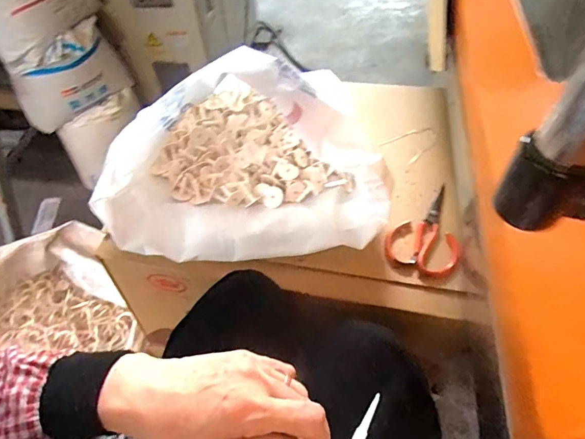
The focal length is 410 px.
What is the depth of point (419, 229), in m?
0.647
